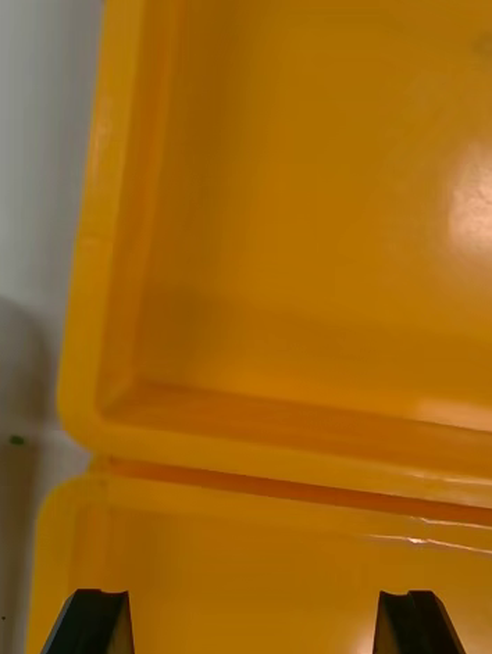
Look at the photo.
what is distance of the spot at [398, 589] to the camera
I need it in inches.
It's roughly 12.6 in from the lens.
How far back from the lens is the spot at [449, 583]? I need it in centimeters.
That's 32.0 cm.
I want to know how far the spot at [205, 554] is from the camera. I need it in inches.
Somewhere near 12.4 in.
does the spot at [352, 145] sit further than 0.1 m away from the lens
yes
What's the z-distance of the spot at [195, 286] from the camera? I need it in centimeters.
Estimated at 29.7 cm.
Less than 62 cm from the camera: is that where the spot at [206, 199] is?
yes
